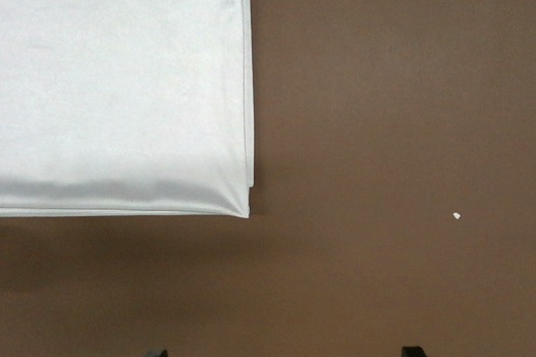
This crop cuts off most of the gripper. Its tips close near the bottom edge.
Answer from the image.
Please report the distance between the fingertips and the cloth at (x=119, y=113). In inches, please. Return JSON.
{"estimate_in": 17.4}
